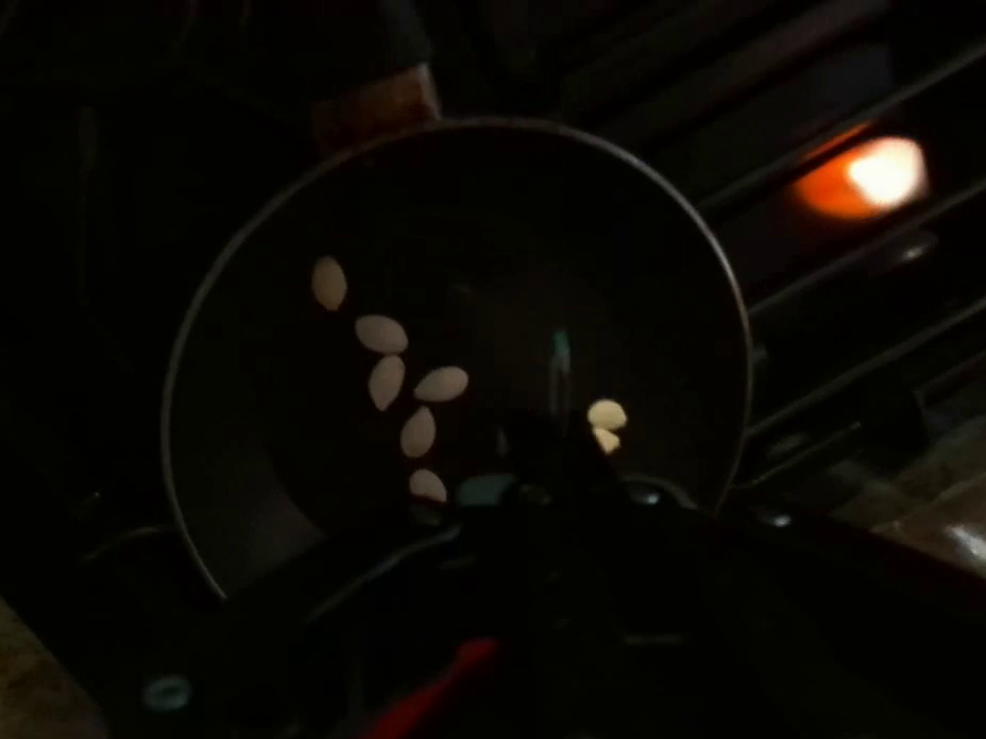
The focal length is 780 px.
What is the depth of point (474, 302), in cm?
28.5
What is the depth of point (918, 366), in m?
0.369
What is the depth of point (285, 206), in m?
0.230
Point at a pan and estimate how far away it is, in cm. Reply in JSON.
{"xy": [479, 263], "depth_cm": 28.1}
